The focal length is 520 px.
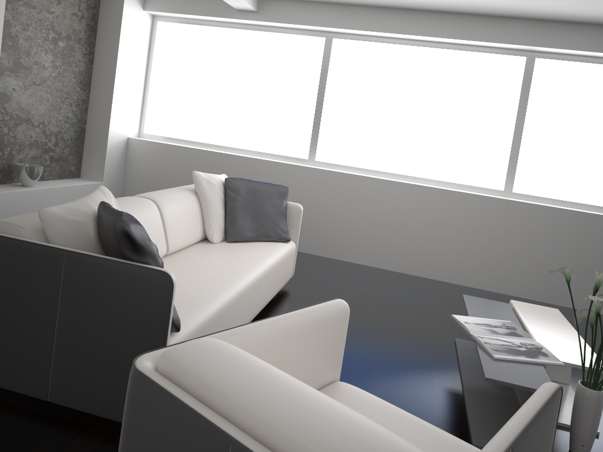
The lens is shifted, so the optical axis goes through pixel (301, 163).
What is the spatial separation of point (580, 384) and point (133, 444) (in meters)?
1.98

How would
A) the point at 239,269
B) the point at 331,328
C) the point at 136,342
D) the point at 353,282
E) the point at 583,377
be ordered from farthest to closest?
the point at 353,282, the point at 239,269, the point at 583,377, the point at 136,342, the point at 331,328

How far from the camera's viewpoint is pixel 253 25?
18.2ft

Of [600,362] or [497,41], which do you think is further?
[497,41]

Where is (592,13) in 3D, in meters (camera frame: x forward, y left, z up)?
(4.20, -2.35, 1.22)

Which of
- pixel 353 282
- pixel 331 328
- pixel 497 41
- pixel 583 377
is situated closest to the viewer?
pixel 331 328

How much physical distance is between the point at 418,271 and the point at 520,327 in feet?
6.78

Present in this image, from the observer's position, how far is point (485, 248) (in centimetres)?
481

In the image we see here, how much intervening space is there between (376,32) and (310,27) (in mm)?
690

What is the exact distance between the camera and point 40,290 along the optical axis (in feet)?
6.57

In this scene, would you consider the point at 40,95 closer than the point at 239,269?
No

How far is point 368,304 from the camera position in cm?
392

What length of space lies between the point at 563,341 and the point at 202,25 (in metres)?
4.57

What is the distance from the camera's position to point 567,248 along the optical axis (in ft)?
15.2

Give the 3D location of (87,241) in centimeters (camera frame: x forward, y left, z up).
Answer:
(223, 92, -33)

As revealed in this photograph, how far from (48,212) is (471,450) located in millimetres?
1776

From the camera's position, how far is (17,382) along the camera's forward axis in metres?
2.04

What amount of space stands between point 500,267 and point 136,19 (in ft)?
14.6

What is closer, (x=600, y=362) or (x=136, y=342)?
(x=136, y=342)

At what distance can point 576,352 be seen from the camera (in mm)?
2640

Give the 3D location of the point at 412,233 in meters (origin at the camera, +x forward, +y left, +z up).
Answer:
(4.98, -1.07, -0.67)

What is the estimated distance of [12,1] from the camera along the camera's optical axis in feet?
14.2

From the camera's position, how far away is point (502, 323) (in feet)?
9.47
